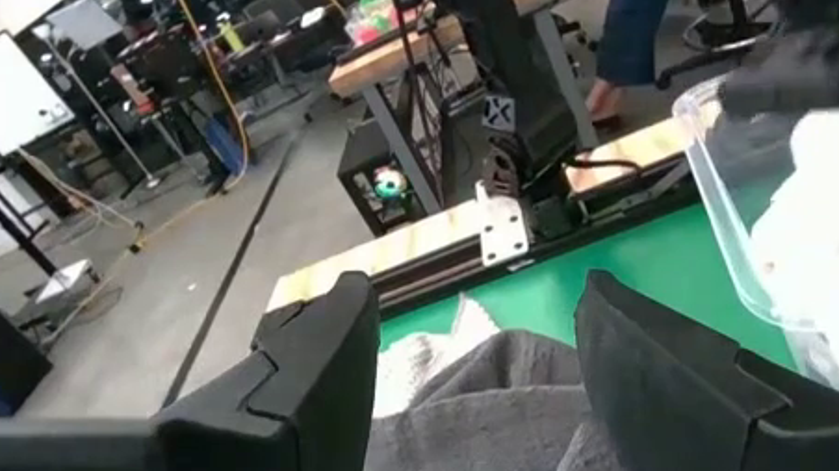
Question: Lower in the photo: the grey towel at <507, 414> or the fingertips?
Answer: The grey towel at <507, 414>.

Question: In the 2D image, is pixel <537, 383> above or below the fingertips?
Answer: Below.

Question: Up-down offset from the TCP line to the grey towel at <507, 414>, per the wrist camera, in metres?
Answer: Down: 0.160 m.

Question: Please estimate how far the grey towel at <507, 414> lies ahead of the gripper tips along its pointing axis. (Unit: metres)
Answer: Roughly 0.163 m.

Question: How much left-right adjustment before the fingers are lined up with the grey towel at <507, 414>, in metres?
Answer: Right: 0.036 m.

